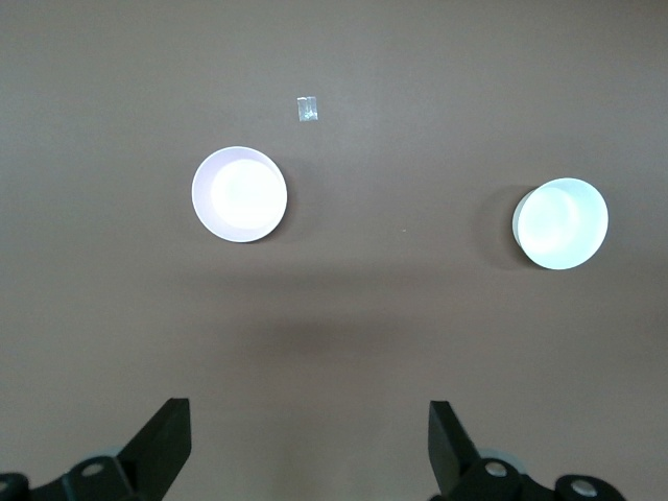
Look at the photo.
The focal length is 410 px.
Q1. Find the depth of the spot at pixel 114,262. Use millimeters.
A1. Depth: 547 millimeters.

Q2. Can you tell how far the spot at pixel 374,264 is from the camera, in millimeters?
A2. Around 554 millimeters.

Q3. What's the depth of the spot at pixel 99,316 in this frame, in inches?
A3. Roughly 22.0 inches from the viewpoint.

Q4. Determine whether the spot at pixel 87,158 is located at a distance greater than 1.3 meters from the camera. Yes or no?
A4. No.

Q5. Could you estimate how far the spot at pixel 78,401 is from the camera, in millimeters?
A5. Maybe 582 millimeters.

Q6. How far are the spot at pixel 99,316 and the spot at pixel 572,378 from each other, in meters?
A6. About 0.682 meters.

